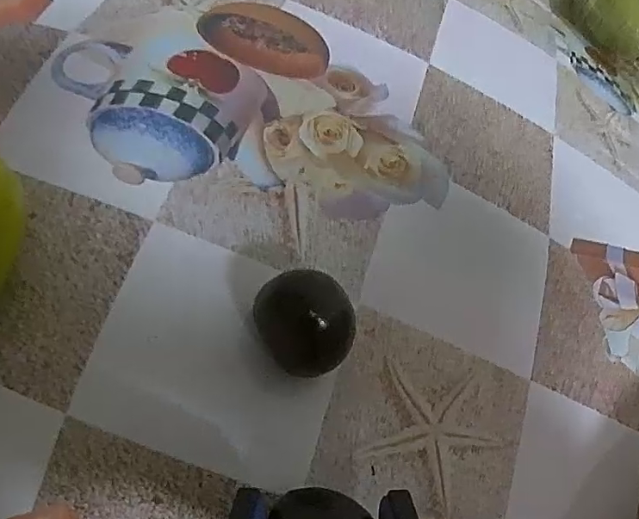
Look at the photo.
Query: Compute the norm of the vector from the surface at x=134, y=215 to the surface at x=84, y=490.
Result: 8.0cm.
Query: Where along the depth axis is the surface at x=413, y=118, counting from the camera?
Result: 20.2cm.
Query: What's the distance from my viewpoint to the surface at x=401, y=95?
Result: 20.6cm.
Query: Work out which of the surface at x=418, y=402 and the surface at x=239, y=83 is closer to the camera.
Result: The surface at x=418, y=402.
